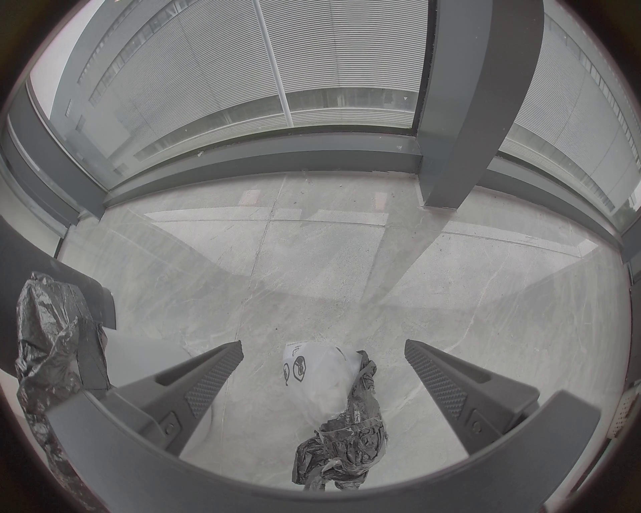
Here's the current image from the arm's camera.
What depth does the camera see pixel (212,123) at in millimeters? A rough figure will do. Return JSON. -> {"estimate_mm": 307}
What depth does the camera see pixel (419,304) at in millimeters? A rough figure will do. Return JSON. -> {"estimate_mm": 203}
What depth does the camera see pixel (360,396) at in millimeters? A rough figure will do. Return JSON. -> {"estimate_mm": 119}
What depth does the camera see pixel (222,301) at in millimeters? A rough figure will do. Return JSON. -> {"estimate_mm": 242}
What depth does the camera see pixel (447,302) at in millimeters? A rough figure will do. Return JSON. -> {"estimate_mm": 197}
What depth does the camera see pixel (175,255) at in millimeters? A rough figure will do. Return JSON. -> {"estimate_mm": 296}
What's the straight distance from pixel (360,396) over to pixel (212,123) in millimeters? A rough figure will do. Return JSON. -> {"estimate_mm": 553}
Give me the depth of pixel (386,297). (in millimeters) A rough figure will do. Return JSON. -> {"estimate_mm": 214}
